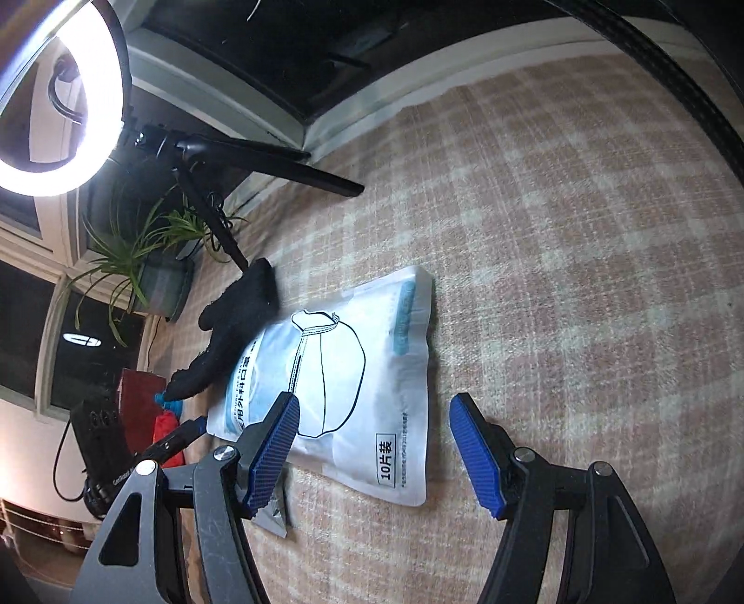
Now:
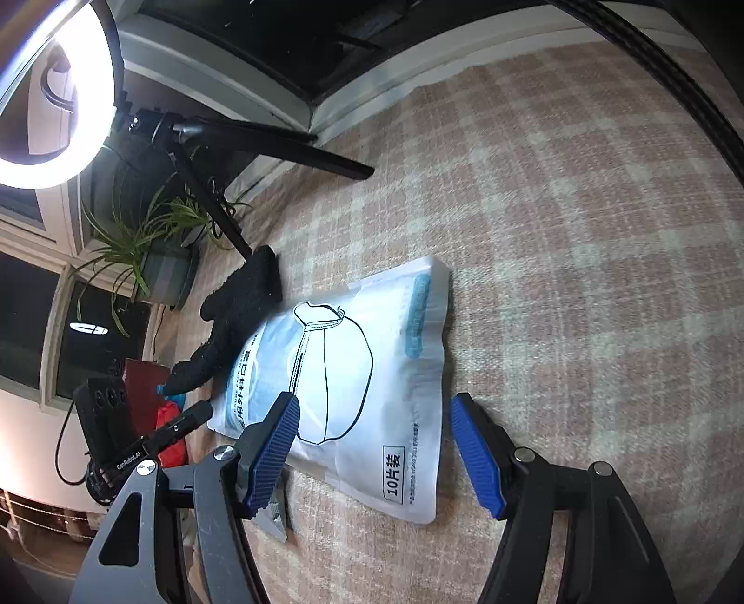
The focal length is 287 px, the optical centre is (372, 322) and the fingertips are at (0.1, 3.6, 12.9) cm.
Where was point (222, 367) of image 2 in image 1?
[222, 373]
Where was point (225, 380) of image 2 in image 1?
[225, 385]
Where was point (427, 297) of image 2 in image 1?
[412, 301]
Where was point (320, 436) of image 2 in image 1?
[318, 430]
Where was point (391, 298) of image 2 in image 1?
[380, 304]
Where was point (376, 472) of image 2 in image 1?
[370, 459]
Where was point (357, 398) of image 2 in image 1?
[351, 393]
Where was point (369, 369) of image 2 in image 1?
[362, 366]
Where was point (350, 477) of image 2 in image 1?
[346, 466]
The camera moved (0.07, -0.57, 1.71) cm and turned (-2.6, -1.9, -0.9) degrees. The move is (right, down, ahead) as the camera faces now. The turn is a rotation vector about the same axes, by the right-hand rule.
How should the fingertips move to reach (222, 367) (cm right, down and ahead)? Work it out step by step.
Match in image 1: (222, 373)
Lens distortion: too large to triangulate
Depth ≈ 23.4 cm
Right of the camera ≈ -13.7 cm
Down from the camera ≈ 4.2 cm
Offset = (right, down, depth) - fingertips = (-13.7, 4.2, 23.4) - (0.1, 3.6, 12.9) = (-13.8, 0.6, 10.5) cm
Between the fingers? no
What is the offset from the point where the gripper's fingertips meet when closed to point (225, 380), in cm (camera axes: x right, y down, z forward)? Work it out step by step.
Match in image 1: (225, 385)
Lens distortion: too large to triangulate
Depth ≈ 24.4 cm
Right of the camera ≈ -14.0 cm
Down from the camera ≈ 5.5 cm
Offset = (right, down, depth) - fingertips = (-14.0, 5.5, 24.4) - (0.1, 3.6, 12.9) = (-14.1, 1.9, 11.5) cm
Between the fingers? no
